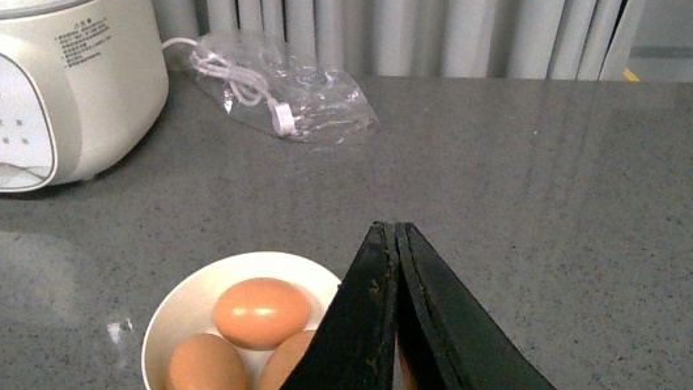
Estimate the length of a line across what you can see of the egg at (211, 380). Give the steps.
Real size ≈ 4.2 cm
Edge pixels: (166, 380), (247, 380)
Size in the image = 247 - 166 = 81 px
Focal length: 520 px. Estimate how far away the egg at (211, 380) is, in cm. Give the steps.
Distance from the camera = focal length · real size / size in the image = 520 · 4.2 / 81 = 27.0 cm
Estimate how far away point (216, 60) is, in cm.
61.1
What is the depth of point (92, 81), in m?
0.42
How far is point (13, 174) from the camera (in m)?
0.42
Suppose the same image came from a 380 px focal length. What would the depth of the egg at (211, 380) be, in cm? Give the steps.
Distance from the camera = focal length · real size / size in the image = 380 · 4.2 / 81 = 19.7 cm
